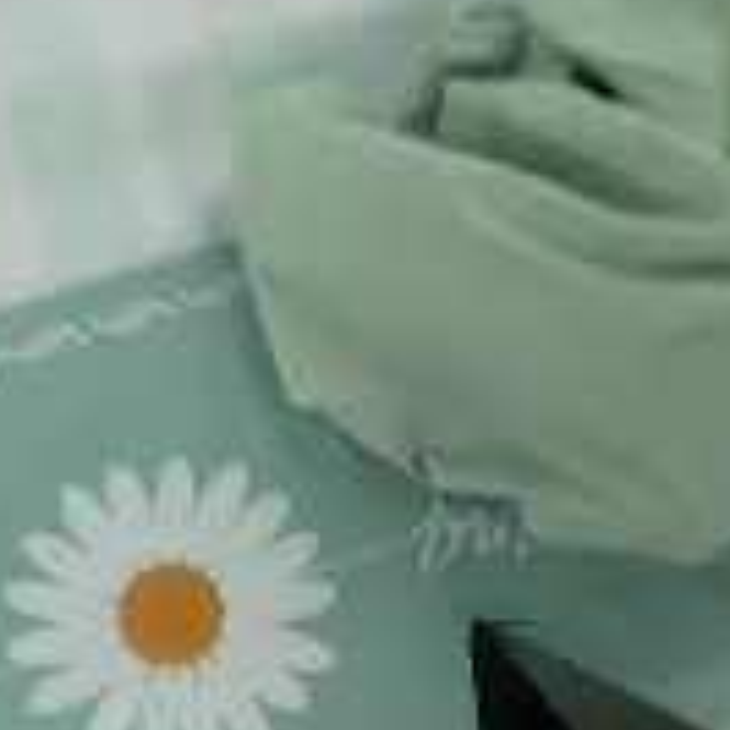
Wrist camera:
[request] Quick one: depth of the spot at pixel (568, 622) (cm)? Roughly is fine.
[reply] 50 centimetres
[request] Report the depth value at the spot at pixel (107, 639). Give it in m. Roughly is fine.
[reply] 0.46 metres
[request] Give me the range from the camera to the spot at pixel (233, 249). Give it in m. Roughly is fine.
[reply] 0.49 metres
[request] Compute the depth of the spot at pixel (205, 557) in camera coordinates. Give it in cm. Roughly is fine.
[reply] 47 centimetres
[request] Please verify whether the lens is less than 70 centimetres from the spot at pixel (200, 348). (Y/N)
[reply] Y
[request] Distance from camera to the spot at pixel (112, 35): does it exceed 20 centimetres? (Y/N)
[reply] Y
